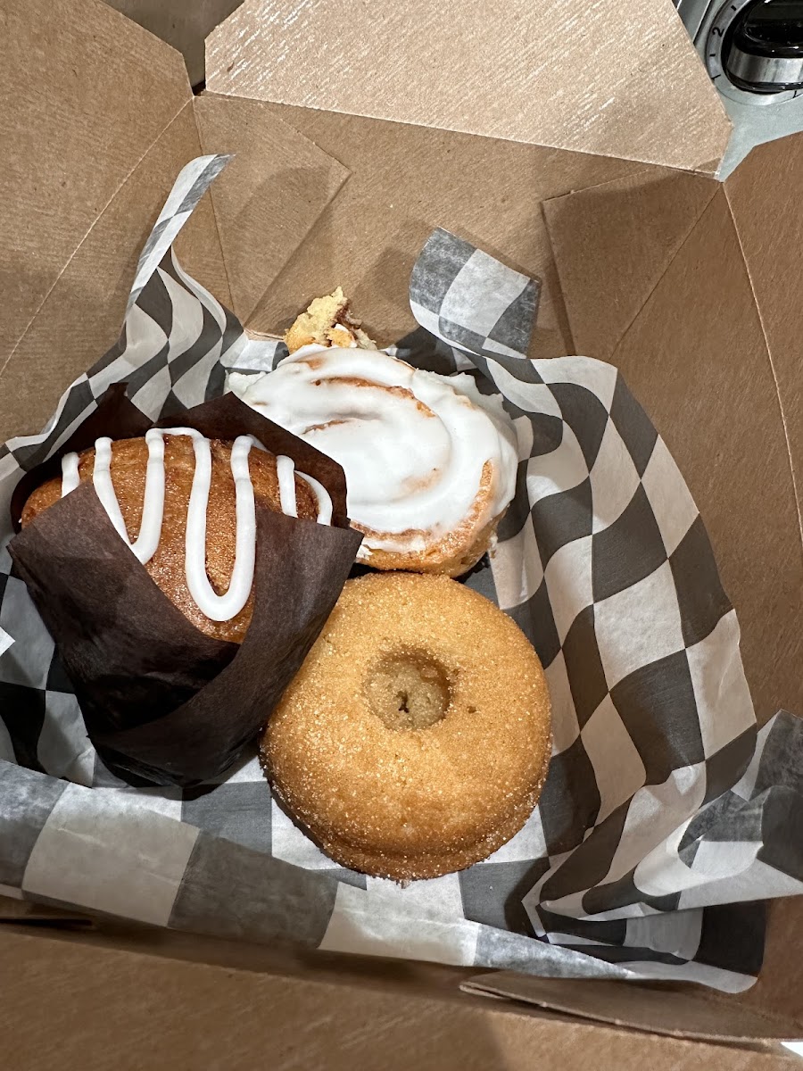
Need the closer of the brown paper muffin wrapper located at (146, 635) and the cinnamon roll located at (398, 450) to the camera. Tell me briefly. Should be the brown paper muffin wrapper.
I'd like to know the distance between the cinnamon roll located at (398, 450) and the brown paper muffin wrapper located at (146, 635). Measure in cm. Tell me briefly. Best guess: 10.0 cm.
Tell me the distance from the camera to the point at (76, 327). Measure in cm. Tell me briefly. Looks like 35.0 cm.
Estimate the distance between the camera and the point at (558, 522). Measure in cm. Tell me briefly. Around 38.9 cm.
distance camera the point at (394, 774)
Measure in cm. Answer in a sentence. The camera is 34.3 cm from the point at (394, 774).
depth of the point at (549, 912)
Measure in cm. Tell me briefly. 34.6 cm or so.
